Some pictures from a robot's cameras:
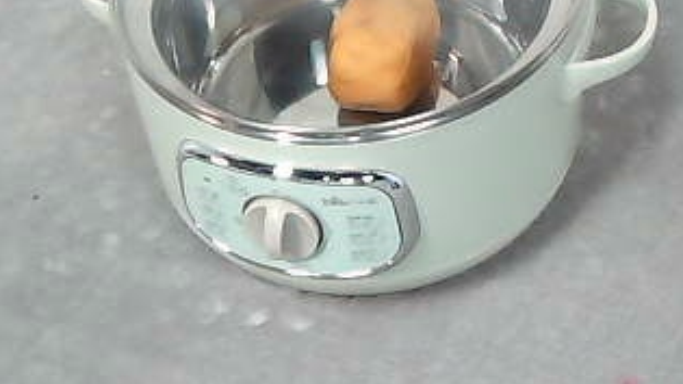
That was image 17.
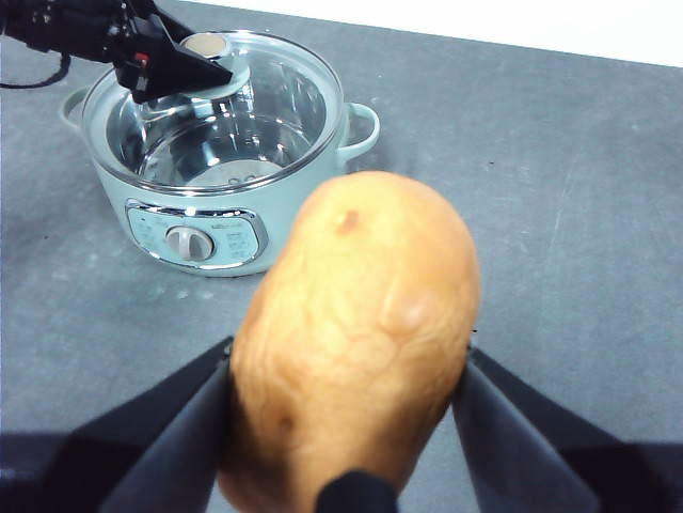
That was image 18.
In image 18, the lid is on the left.
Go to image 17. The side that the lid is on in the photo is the left.
